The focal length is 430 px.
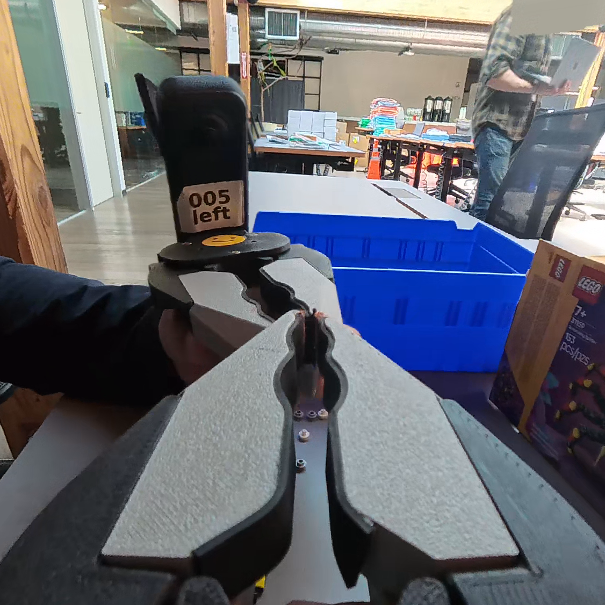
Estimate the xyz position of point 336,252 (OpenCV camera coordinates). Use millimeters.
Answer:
(44, -56, 558)

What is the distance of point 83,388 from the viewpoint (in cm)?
33.6

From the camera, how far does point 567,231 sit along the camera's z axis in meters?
4.317

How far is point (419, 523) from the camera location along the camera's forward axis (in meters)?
0.065

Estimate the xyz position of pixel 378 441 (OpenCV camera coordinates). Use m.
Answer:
(0.015, 0.028, 0.081)

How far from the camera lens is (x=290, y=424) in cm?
8.9

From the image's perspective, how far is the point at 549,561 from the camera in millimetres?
58

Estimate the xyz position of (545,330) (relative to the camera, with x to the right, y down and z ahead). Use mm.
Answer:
(172, 23, 300)

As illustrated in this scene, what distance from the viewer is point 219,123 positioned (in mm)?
240

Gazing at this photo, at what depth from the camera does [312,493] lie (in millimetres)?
259

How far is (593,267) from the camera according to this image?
0.867 feet

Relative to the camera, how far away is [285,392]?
9.9 centimetres
